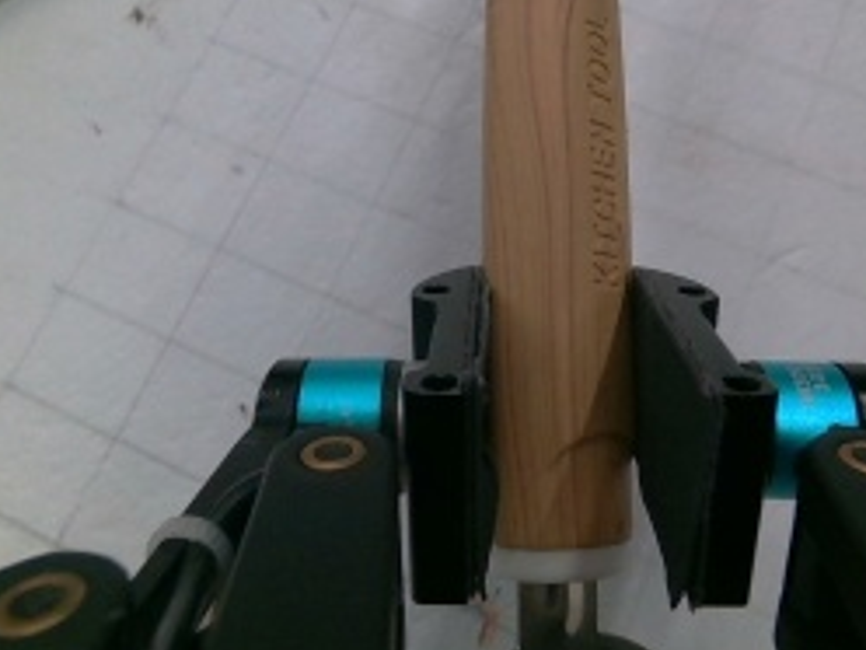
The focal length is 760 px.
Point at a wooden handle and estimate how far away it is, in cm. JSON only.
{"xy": [553, 85], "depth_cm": 9.0}
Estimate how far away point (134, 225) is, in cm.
14.8
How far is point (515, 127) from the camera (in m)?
0.089
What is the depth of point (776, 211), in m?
0.145
